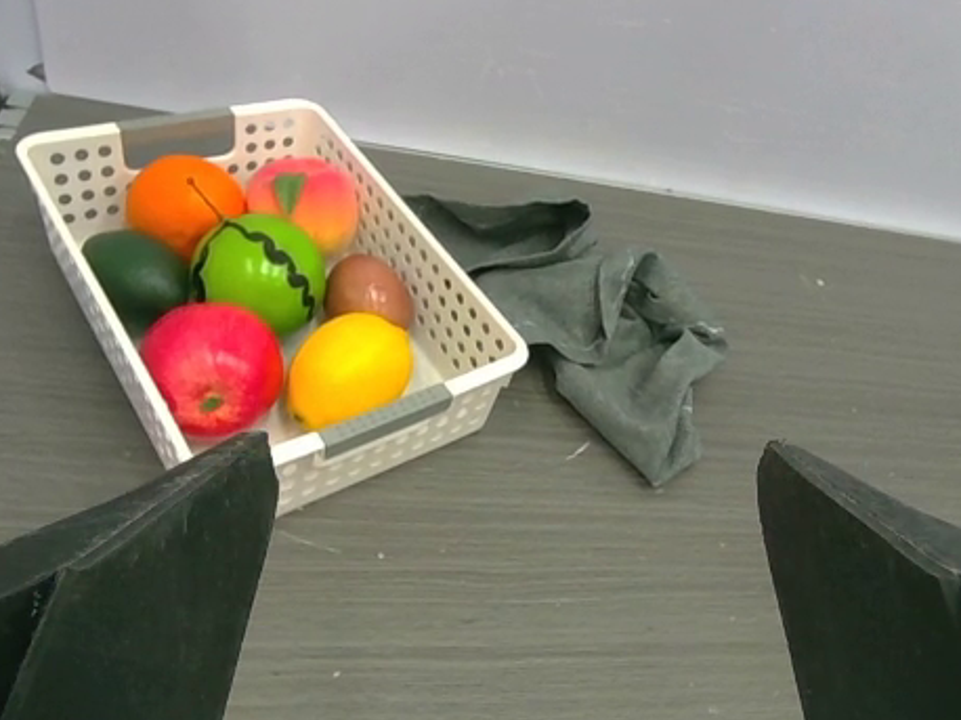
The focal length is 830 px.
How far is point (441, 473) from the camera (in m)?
0.523
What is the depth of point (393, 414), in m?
0.443
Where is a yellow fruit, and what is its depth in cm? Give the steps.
Pixel: (351, 368)
Edges: (287, 389), (409, 342)
Size in the image = √((409 − 287)² + (389 − 342)²) = 131 px
Actual size ≈ 7.8 cm
Distance from the camera = focal length × actual size ÷ size in the image = 830 × 7.8 ÷ 131 = 49.4 cm
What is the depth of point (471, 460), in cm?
53.7
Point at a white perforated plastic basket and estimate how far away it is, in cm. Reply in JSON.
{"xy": [80, 168], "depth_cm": 54.0}
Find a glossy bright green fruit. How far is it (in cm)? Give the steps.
Pixel: (259, 261)
Edges: (201, 243), (324, 292)
Size in the image = √((324 − 201)² + (292 − 243)²) = 132 px
Actual size ≈ 7.9 cm
Distance from the camera = focal length × actual size ÷ size in the image = 830 × 7.9 ÷ 132 = 49.7 cm
